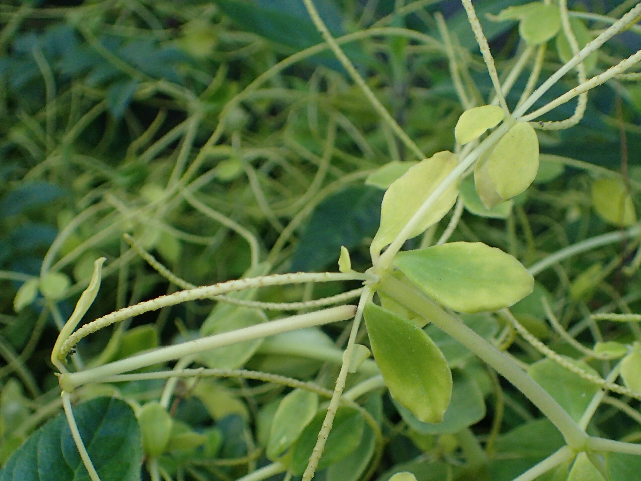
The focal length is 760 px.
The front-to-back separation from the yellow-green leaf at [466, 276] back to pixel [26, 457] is 4 cm.
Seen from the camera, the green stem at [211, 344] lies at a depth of 16 cm.
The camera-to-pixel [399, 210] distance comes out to 18 cm.
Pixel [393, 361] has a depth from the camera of 17 cm.
